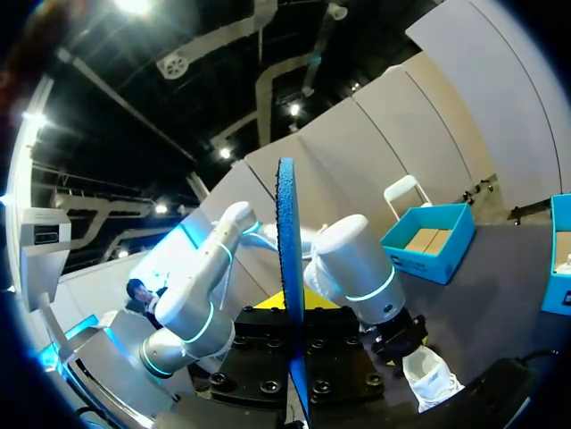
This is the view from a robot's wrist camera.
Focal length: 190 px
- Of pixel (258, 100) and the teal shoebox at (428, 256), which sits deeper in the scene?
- Pixel (258, 100) is more distant.
